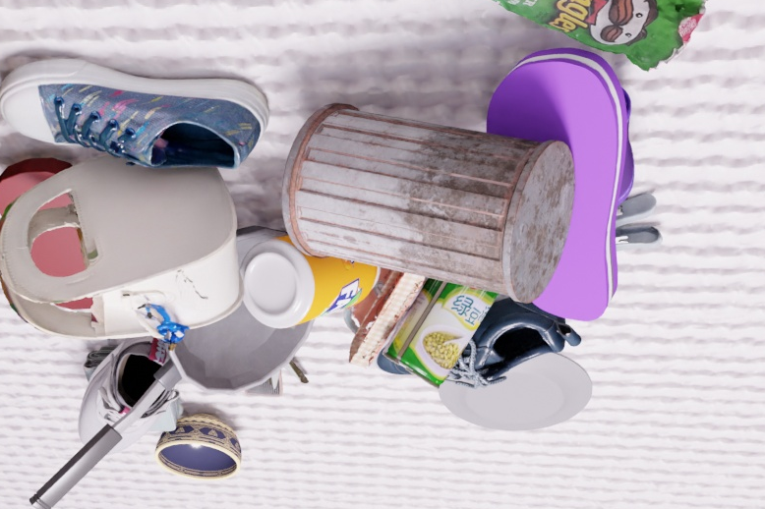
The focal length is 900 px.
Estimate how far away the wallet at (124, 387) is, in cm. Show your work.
Opposite edges: (81, 409), (182, 409)
Real size parallel to the image plane ≈ 12.5 cm
Apparent size = 182 - 81 = 101 px
Depth = focal length * real size / apparent size = 900 * 12.5 / 101 = 111.4 cm
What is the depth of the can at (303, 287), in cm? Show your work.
Opposite edges: (243, 278), (378, 278)
Real size parallel to the image plane ≈ 12.5 cm
Apparent size = 378 - 243 = 135 px
Depth = focal length * real size / apparent size = 900 * 12.5 / 135 = 83.3 cm
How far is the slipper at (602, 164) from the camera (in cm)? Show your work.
Opposite edges: (558, 48), (566, 319)
Real size parallel to the image plane ≈ 22.6 cm
Apparent size = sqrt((566 - 558)^2 + (319 - 48)^2) = 271 px
Depth = focal length * real size / apparent size = 900 * 22.6 / 271 = 75.1 cm
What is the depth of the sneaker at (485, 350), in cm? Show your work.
Opposite edges: (377, 361), (581, 339)
Real size parallel to the image plane ≈ 21.5 cm
Apparent size = sqrt((581 - 377)^2 + (361 - 339)^2) = 205 px
Depth = focal length * real size / apparent size = 900 * 21.5 / 205 = 94.4 cm
